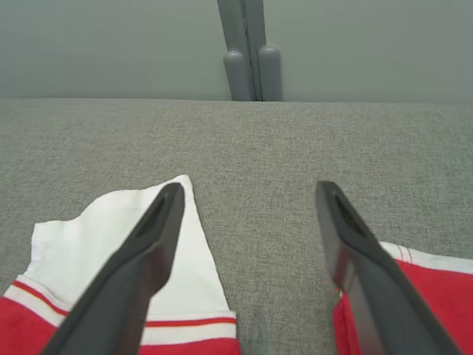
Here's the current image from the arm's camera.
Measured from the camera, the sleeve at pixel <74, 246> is 23.9 cm away.
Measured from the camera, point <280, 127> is 29.4 cm away.
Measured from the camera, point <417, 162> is 25.5 cm away.
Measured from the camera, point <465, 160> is 25.0 cm away.
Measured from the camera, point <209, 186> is 26.0 cm away.
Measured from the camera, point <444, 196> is 23.3 cm away.
